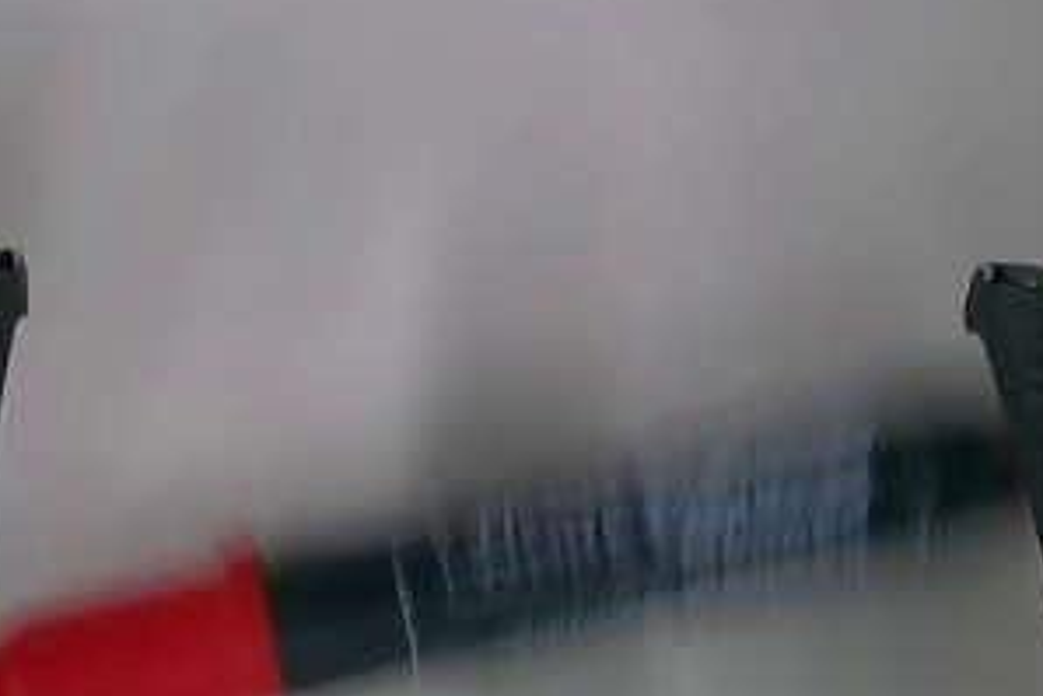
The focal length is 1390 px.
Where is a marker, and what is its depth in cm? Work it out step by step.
Pixel: (708, 515)
Edge pixels: (477, 502), (509, 642)
Apparent span = sqrt((509 - 477)**2 + (642 - 502)**2) = 144 px
Actual span ~ 1.6 cm
Depth = focal length * actual span / apparent span = 1390 * 1.6 / 144 = 15.4 cm
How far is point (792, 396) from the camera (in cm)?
17.6
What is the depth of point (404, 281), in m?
0.183
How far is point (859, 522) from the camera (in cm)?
16.5
